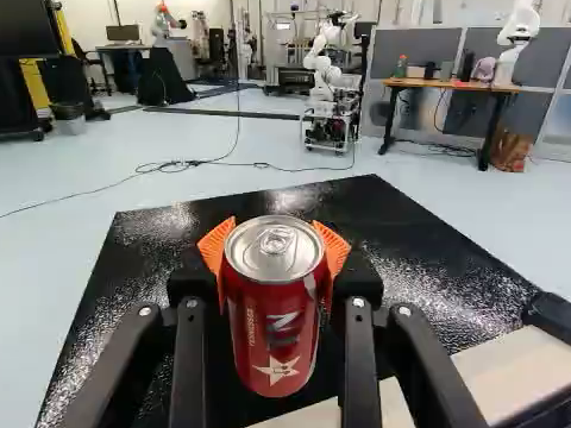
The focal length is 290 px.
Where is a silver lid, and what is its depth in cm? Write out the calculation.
Position in the image: (270, 249)
Edge pixels: (225, 249), (324, 249)
Size in pixels = 324 − 225 = 99 px
Physical size ≈ 5.3 cm
Depth = focal length × physical size ÷ size in pixels = 290 × 5.3 ÷ 99 = 15.5 cm
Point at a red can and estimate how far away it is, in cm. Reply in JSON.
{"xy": [275, 276], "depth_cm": 13.8}
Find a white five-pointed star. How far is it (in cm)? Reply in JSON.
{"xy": [278, 369], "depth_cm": 16.6}
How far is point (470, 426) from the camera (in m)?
0.081
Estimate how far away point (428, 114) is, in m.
3.227
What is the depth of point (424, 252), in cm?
35.9
